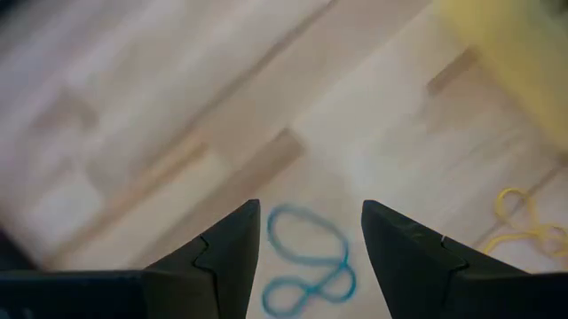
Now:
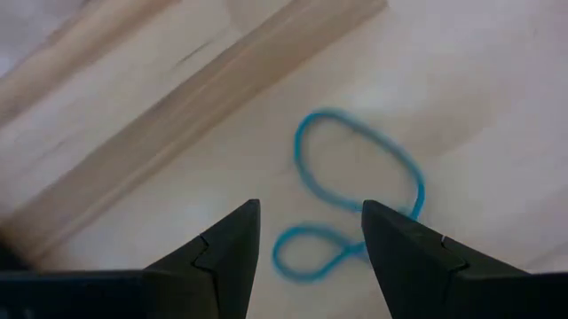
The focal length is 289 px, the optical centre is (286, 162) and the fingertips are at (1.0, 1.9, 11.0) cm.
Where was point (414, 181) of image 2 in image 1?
[342, 243]
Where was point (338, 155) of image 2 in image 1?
[294, 232]
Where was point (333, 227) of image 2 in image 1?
[298, 277]
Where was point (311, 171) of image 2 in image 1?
[280, 243]
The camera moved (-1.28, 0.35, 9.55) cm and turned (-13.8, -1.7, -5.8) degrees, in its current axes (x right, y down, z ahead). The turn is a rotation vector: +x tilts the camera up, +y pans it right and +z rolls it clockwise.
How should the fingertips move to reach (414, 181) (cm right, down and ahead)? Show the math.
Same point in image 1: (342, 243)
Lens distortion: small
With the camera's turn undone = (342, 243) rotated by (13.8, 1.7, 5.8) degrees = (344, 177)
Parallax in x = 344 - 414 = -70 px
Pixels from centre = 344 - 286 = 58 px
Depth = (focal length * move right - pixels from centre * move ahead) / parallax = (289 * (-1.28) - 58 * 9.55) / (-70) = (-369.92 - 553.9) / (-70) = -923.82 / (-70) = 13.2 cm
Right of the camera = (x - centre x) * depth / focal length = (414 - 286) * 13.2 / 289 = 5.8 cm
Down from the camera = (y - centre y) * depth / focal length = (181 - 162) * 13.2 / 289 = 0.9 cm
Offset = (right, down, depth) - fingertips = (5.8, 0.9, 13.2) - (1.0, 1.9, 11.0) = (4.8, -1.0, 2.2) cm
Is that point where the fingertips would close? no
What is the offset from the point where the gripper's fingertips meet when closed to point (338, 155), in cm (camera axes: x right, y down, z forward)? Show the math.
Same point in image 1: (294, 232)
Lens distortion: small
With the camera's turn undone = (294, 232) rotated by (13.8, 1.7, 5.8) degrees = (299, 162)
Parallax in x = 299 - 338 = -39 px
Pixels from centre = 299 - 286 = 13 px
Depth = (focal length * move right - pixels from centre * move ahead) / parallax = (289 * (-1.28) - 13 * 9.55) / (-39) = (-369.92 - 124.15) / (-39) = -494.07 / (-39) = 12.7 cm
Right of the camera = (x - centre x) * depth / focal length = (338 - 286) * 12.7 / 289 = 2.3 cm
Down from the camera = (y - centre y) * depth / focal length = (155 - 162) * 12.7 / 289 = -0.3 cm
Offset = (right, down, depth) - fingertips = (2.3, -0.3, 12.7) - (1.0, 1.9, 11.0) = (1.3, -2.2, 1.7) cm
Is that point where the fingertips would close? no
